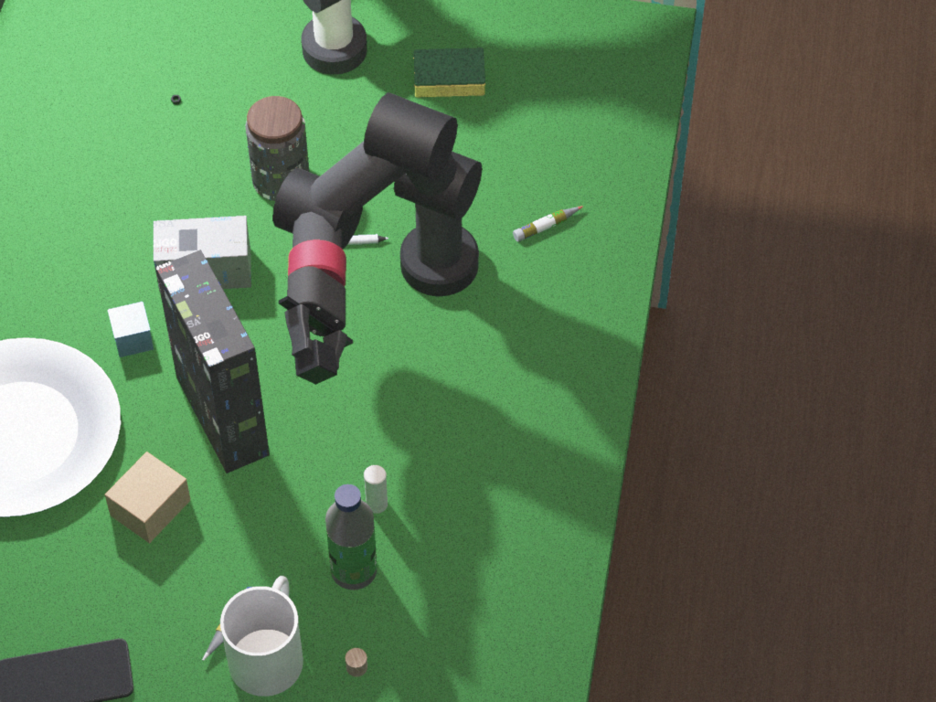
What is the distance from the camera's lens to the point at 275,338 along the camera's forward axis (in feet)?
9.79

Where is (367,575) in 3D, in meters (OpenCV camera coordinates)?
(-0.120, 0.270, 2.764)

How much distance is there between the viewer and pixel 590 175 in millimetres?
3136

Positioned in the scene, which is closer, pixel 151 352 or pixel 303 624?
pixel 303 624

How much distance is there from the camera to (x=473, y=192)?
9.544 ft

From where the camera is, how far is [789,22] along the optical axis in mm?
4291

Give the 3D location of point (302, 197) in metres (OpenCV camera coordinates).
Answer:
(-0.202, -0.187, 2.807)

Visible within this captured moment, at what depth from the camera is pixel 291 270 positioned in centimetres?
276.9

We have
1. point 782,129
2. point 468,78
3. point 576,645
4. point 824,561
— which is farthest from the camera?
point 782,129

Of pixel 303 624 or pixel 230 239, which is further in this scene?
pixel 230 239

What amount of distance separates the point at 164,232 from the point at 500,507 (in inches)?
22.64

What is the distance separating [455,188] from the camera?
284.8 cm

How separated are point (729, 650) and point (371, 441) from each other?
3.025 feet

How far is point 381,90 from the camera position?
3220 mm

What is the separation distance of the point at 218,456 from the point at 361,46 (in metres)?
0.68

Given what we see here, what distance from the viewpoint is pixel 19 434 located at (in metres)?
2.90

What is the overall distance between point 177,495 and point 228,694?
0.26 m
